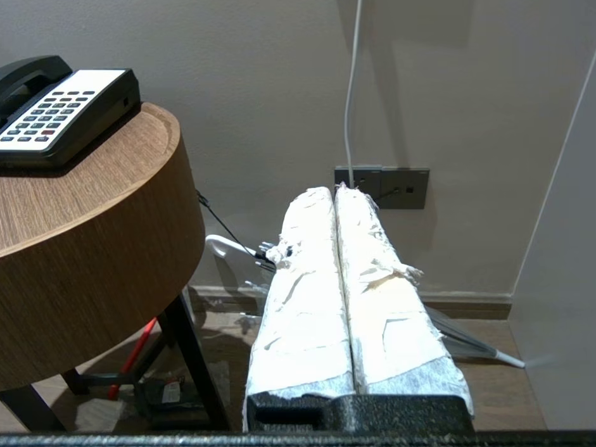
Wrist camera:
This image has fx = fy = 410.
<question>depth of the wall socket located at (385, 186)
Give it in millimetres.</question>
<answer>Somewhere near 776 mm.</answer>
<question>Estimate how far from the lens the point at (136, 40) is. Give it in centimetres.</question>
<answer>It's about 65.4 cm away.</answer>
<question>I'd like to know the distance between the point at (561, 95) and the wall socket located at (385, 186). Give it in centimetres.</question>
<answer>Close to 31.6 cm.</answer>
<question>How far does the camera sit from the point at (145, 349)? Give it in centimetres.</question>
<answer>Looks like 95.6 cm.</answer>
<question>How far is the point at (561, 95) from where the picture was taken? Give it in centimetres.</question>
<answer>Somewhere near 64.2 cm.</answer>
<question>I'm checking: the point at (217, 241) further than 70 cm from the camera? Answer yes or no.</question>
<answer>yes</answer>
